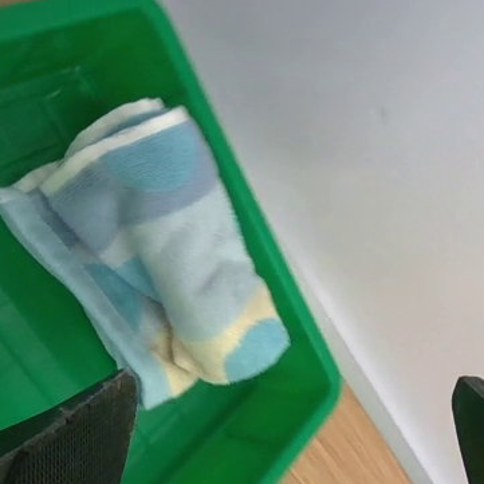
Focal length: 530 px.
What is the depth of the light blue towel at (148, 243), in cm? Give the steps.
Real size ≈ 12.9 cm
Edge pixels: (76, 138), (241, 380)
Apparent size = √((241 - 76)² + (380 - 138)²) = 293 px
Distance = focal length × real size / apparent size = 530 × 12.9 / 293 = 23.3 cm
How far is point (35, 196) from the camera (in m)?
0.224
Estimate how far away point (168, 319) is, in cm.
26.4
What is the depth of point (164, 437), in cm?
29.4
